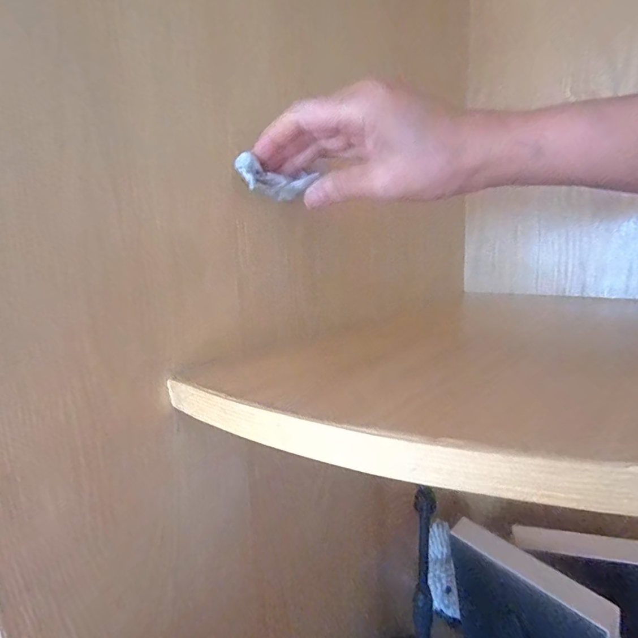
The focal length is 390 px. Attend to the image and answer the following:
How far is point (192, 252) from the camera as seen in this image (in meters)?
0.281

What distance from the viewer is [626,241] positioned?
459 millimetres

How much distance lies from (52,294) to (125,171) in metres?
0.089

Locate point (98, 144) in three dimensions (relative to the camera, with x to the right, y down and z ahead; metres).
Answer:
(-0.133, -0.106, 0.235)

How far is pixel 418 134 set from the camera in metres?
0.223

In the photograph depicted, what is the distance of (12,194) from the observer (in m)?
0.208

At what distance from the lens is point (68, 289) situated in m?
0.231

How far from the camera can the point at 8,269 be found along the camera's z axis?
0.207 meters

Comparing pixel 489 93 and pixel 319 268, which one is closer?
pixel 319 268

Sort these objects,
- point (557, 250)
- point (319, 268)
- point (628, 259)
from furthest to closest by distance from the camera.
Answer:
point (557, 250) → point (628, 259) → point (319, 268)

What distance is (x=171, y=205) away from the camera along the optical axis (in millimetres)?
267

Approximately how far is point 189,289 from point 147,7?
52.1 centimetres

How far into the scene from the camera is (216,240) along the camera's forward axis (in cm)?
28.6

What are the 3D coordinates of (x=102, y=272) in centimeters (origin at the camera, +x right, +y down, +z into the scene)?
(-13.7, -2.9, 24.6)

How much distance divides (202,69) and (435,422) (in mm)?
628

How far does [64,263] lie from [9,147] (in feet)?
0.210

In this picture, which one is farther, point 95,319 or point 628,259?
point 628,259

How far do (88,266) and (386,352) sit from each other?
1.083 feet

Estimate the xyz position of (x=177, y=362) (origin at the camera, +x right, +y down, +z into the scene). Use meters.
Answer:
(-0.101, 0.031, 0.277)

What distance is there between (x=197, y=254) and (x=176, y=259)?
15 mm

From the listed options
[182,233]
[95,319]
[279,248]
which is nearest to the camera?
[95,319]

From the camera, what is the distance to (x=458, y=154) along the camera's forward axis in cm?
22.2
